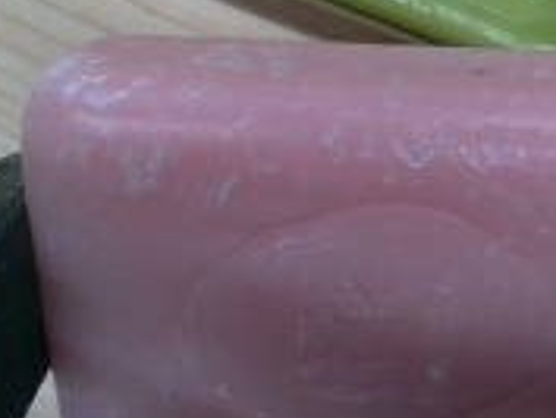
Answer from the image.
From where this photo was taken, how far away is pixel (425,215) (mm)? Tell me briefly.

Around 67 mm.

Is pixel (419,29) nearer the camera than pixel (230,275) is?

no

Pixel (252,410) — depth (mm)? Tell me briefly.

It's 78 mm away.

Estimate how far from the lens pixel (293,287) is. [mm] Tell me briefly.

It's 71 mm away.

Tell me the distance between pixel (293,287) and pixel (419,29). [mm] Tell me briefly.

~63 mm

What distance separates pixel (152,70) from the camera (mm)? Tell me briefly.

Roughly 67 mm from the viewpoint.

